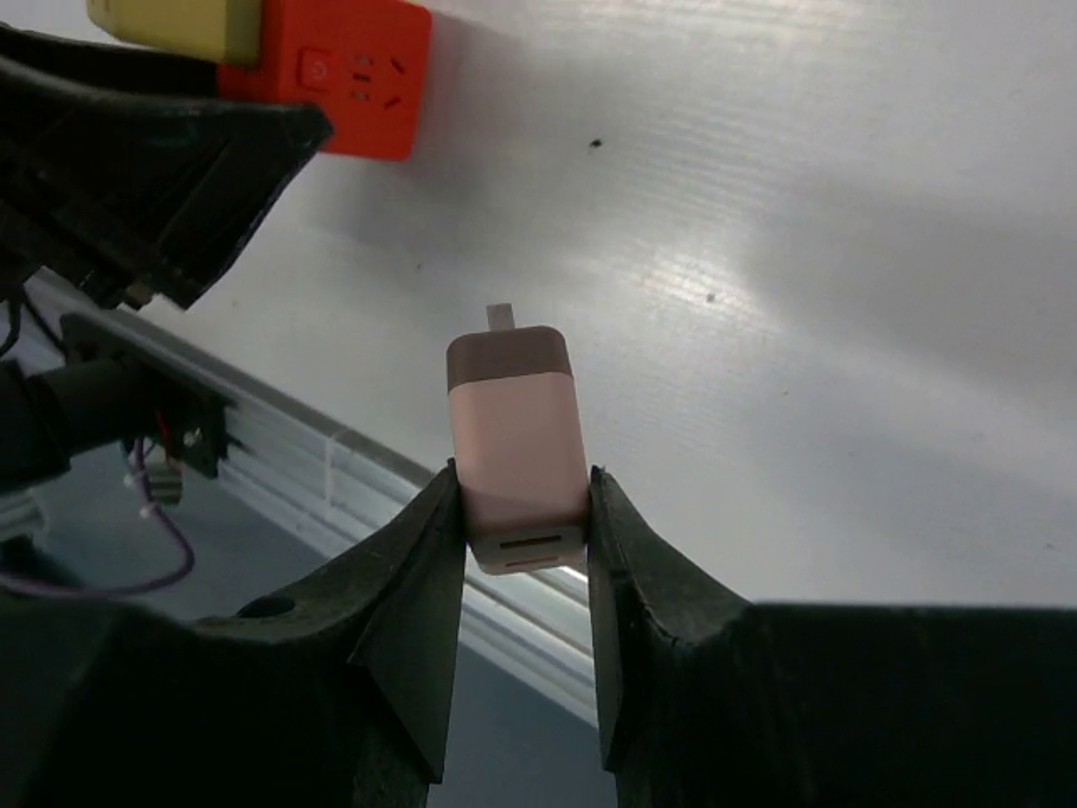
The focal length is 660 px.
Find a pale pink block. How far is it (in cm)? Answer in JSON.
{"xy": [517, 441], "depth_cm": 13.1}
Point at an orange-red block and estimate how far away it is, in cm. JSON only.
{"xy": [364, 85], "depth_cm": 25.0}
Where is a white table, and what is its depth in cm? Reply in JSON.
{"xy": [810, 253], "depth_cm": 22.5}
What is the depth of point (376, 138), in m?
0.27
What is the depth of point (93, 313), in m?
0.51
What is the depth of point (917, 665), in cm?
3.2
